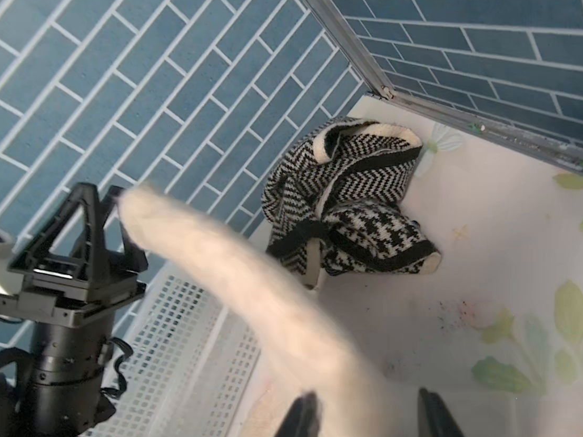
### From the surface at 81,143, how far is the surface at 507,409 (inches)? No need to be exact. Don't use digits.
Twenty-six inches.

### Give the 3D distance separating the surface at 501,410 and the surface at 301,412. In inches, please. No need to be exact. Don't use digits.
Twelve inches.

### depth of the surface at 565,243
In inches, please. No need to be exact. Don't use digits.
Twelve inches.

